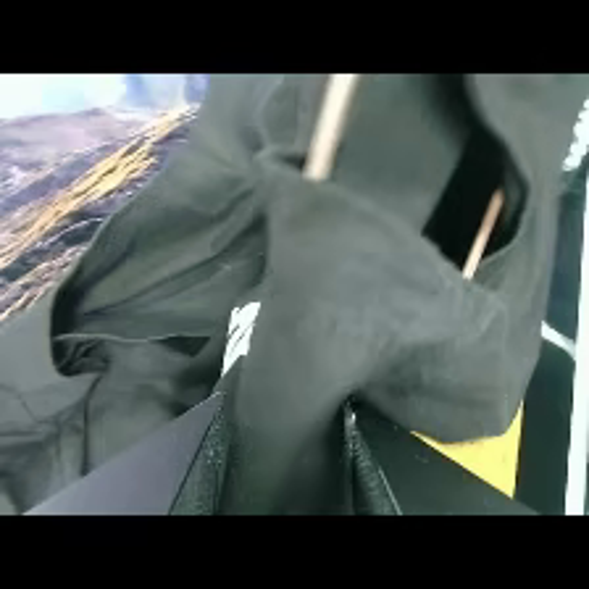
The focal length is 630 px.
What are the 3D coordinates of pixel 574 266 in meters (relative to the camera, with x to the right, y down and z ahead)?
(0.252, -0.033, 0.530)

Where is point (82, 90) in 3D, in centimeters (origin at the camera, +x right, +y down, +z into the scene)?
(-18.3, -20.5, 60.3)

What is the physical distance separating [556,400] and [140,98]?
0.456 m

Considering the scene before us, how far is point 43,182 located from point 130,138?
89mm

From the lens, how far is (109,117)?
0.598 meters

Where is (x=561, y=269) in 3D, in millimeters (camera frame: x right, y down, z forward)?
(241, -30, 530)

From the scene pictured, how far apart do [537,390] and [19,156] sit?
491 millimetres

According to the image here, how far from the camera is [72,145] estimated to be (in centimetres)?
58.6

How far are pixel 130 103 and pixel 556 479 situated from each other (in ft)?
1.615

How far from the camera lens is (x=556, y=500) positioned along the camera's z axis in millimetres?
464

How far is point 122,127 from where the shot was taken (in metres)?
0.594

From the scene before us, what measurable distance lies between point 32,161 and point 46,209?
0.166 feet

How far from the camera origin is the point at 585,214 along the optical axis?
1.776 ft

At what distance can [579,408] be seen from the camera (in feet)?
1.599

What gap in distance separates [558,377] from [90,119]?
470 mm

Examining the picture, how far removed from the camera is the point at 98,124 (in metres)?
0.594

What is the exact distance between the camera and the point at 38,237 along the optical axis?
1.819 feet

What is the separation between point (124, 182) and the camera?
575mm
